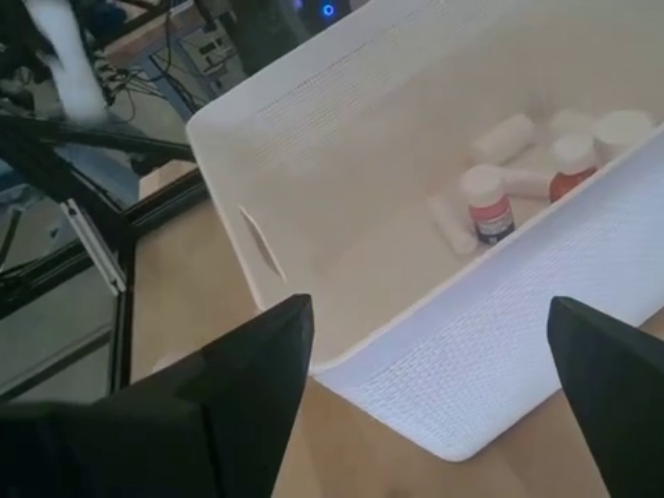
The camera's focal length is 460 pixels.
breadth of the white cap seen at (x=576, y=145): 0.030 m
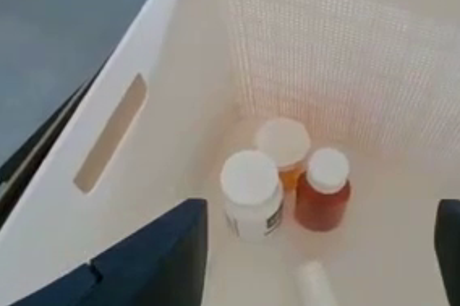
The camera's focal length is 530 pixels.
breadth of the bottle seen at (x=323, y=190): 0.041 m
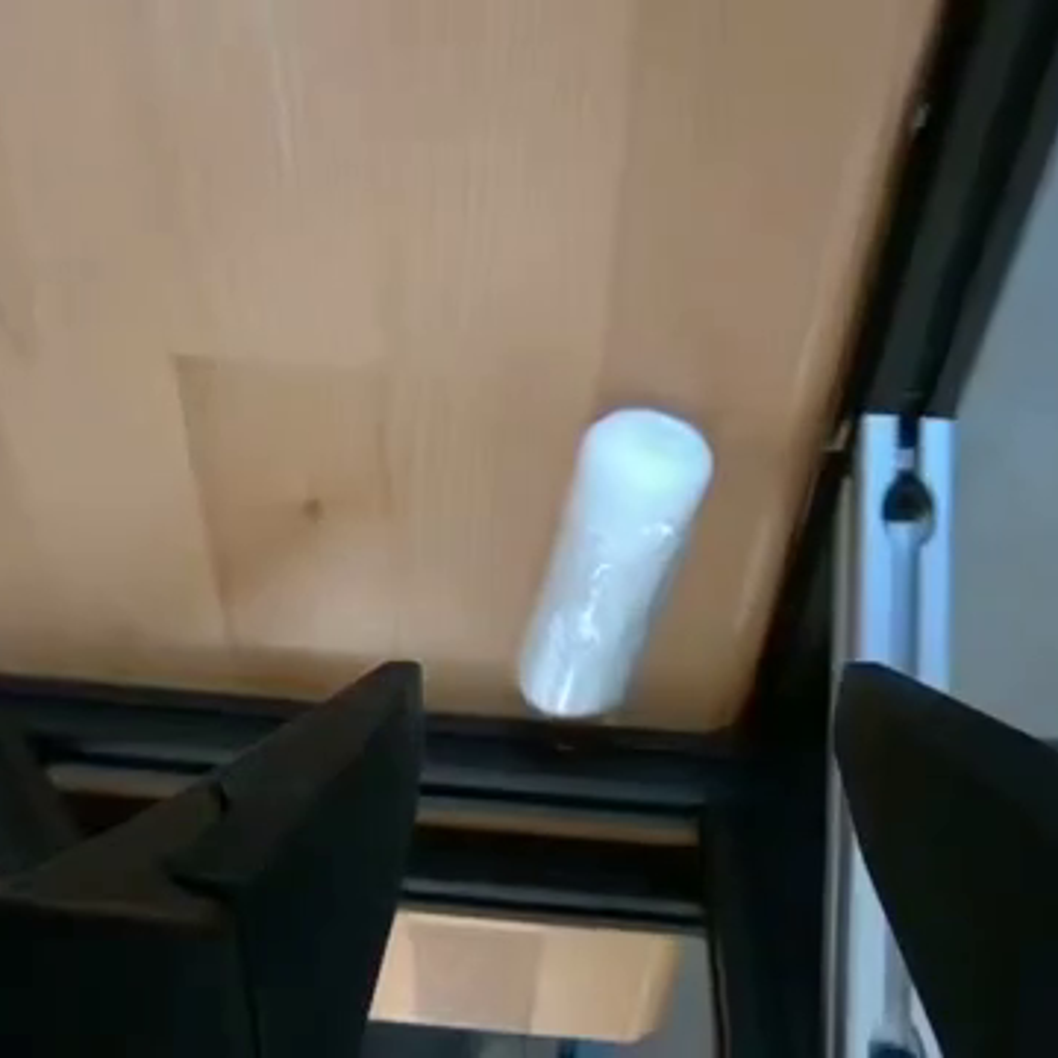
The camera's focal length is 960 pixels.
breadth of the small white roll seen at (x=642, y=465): 0.032 m
